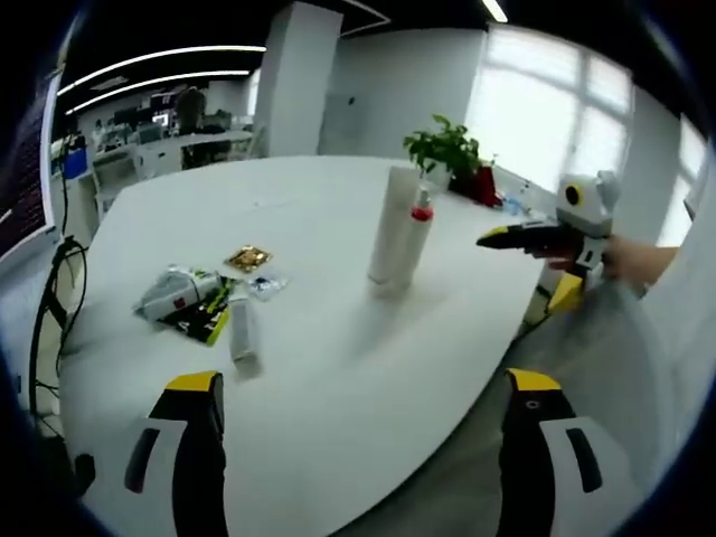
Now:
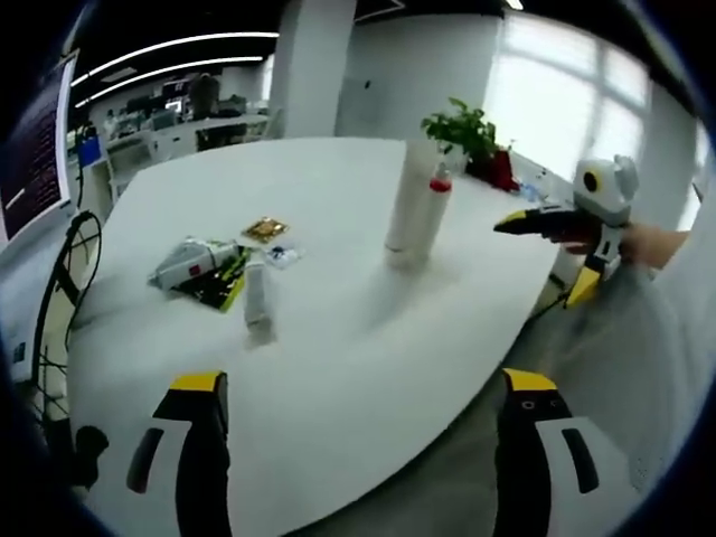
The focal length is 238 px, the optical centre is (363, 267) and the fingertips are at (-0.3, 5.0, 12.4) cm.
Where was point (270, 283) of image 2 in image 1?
[254, 317]
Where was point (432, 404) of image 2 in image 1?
[419, 428]
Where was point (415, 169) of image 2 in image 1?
[397, 198]
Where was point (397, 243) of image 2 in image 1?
[380, 274]
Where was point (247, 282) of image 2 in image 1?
[232, 317]
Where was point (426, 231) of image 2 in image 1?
[408, 259]
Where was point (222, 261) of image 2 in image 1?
[205, 294]
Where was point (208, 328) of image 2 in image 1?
[195, 359]
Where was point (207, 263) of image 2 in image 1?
[191, 296]
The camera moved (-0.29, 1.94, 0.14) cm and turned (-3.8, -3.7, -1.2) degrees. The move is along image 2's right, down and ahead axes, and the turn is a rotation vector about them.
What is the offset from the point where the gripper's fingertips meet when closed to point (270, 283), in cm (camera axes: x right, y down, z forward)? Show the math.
Same point in image 1: (254, 317)
Lens distortion: too large to triangulate
Depth ≈ 28.9 cm
Right of the camera ≈ -12.0 cm
Down from the camera ≈ 2.1 cm
From the fingertips = (right, down, depth) - fingertips = (-12.0, 2.1, 28.9) - (-0.3, 5.0, 12.4) = (-11.7, -2.9, 16.5) cm
Between the fingers? no
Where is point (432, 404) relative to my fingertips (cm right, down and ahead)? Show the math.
Same point in image 1: (419, 428)
Lens distortion: too large to triangulate
Depth ≈ 19.9 cm
Right of the camera ≈ 6.8 cm
Down from the camera ≈ 13.5 cm
From the fingertips = (right, down, depth) - fingertips = (6.8, 13.5, 19.9) - (-0.3, 5.0, 12.4) = (7.1, 8.5, 7.5) cm
Between the fingers? no
